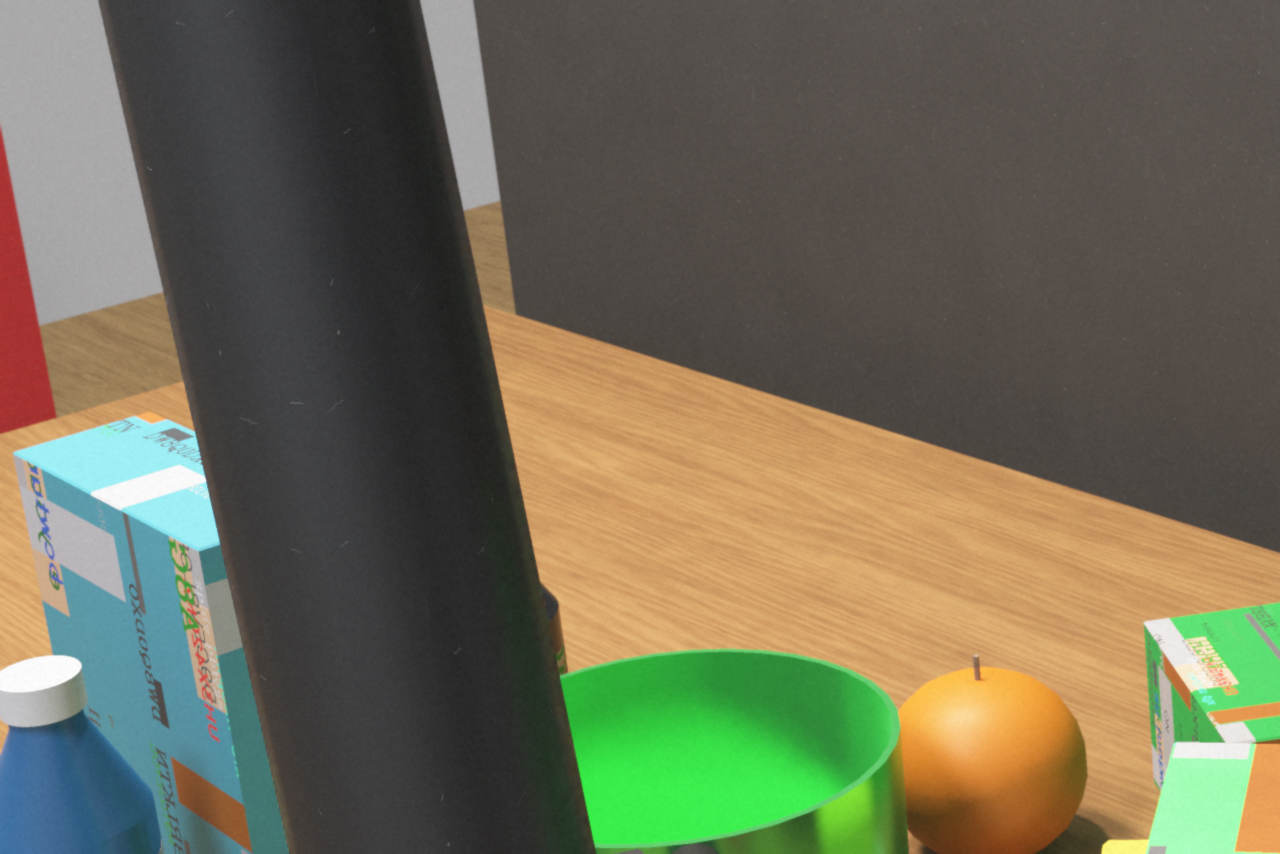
1. Range to the surface at (205, 504)? Tell me briefly.
It's 100.6 cm away.
2. Which is the far one, the surface at (722, 673) or the surface at (373, 243)? Tell me briefly.
The surface at (722, 673), I'd say.
3. Which lies at a shorter distance from the camera: the surface at (316, 277) or the surface at (887, 801)? Tell me briefly.
The surface at (316, 277) is the nearer one.
4. Range to the surface at (984, 726)? Tell me briefly.
It's about 108.8 cm away.
5. Tell me the distance from the camera to the surface at (859, 765). Tell me briefly.
Approximately 108.9 cm.
